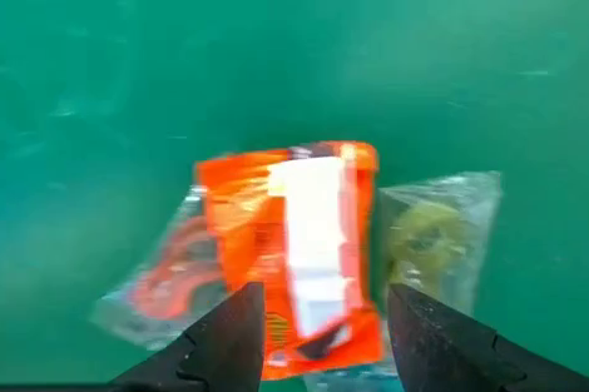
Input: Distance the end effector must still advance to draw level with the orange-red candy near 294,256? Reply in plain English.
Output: The axial distance from the jaws to the orange-red candy near 294,256 is 12 mm.
